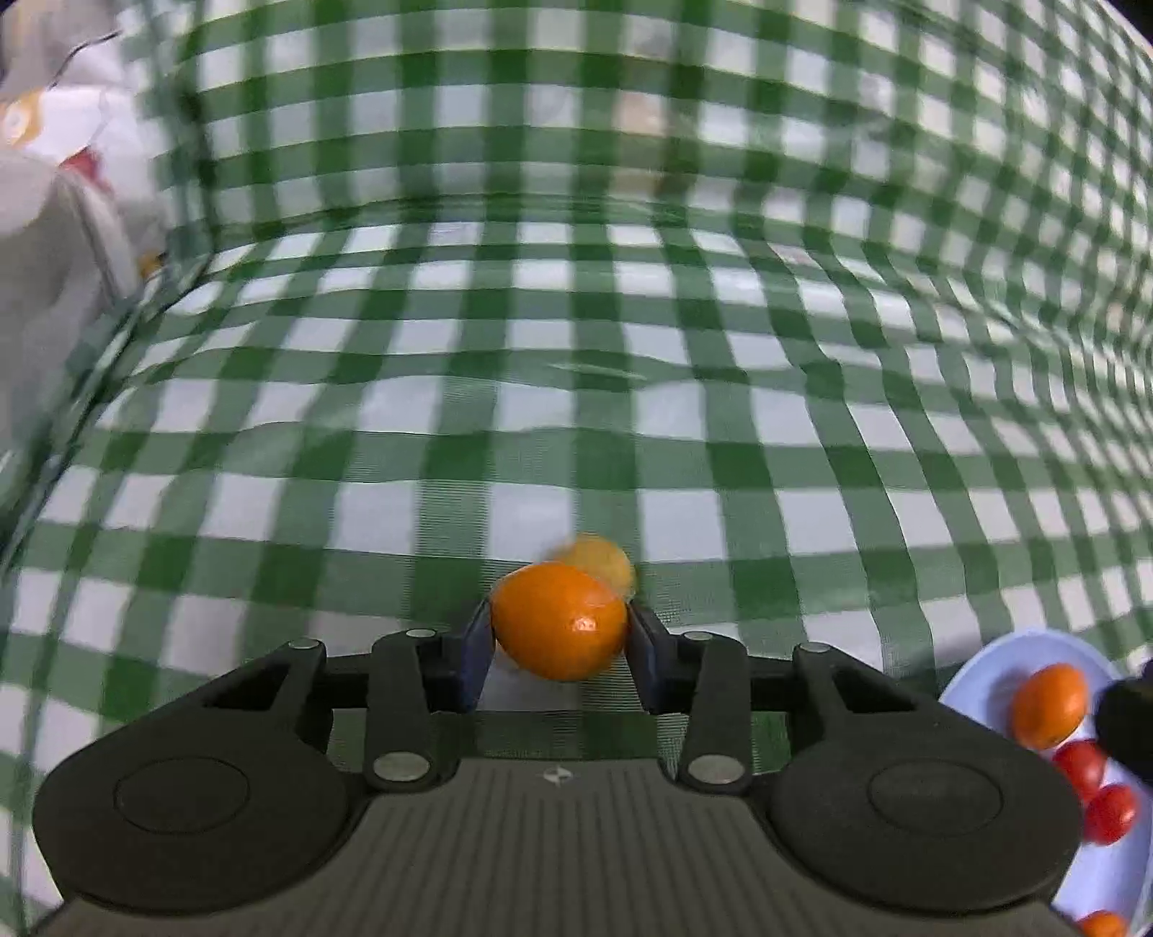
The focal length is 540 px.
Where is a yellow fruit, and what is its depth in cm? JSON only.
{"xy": [594, 554], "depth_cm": 18.9}
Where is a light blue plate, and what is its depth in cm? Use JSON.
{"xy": [982, 700], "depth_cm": 15.6}
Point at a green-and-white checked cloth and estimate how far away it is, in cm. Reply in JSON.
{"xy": [778, 298], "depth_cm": 31.5}
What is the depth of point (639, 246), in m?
0.339
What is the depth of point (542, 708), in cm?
17.2
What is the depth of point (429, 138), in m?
0.313
